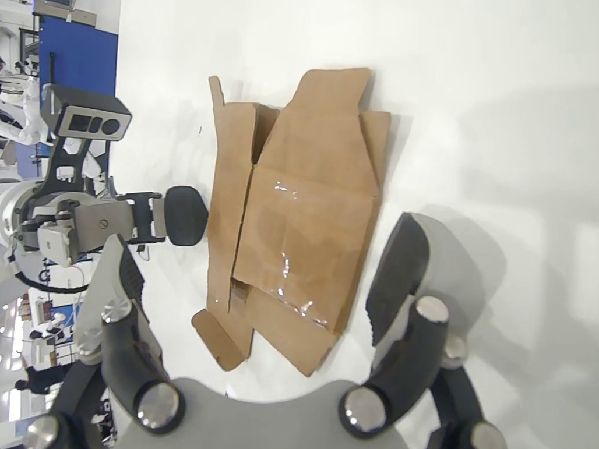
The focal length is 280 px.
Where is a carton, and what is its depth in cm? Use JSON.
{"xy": [300, 174], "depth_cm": 14.6}
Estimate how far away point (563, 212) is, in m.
0.084
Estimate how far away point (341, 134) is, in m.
0.130
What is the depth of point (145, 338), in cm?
7.9
